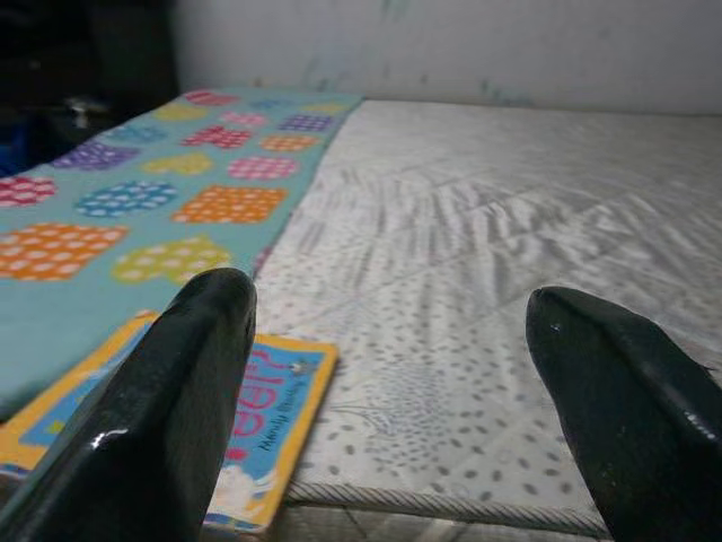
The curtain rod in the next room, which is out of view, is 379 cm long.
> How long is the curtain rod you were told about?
The curtain rod is 379 cm long.
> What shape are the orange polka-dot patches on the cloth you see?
Roughly square
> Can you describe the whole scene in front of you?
Two dark gripper fingers reach in over a pale, leaf-patterned mattress with a corded edge. On the left, a light blue cloth with colorful polka-dot shapes is spread out, and a book with a yellow border lies near the front edge. A pale, marked wall stands behind, with a dark cluttered area at the upper left.
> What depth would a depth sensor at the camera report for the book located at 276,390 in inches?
Approx. 13 inches.
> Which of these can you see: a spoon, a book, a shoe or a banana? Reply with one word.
Book
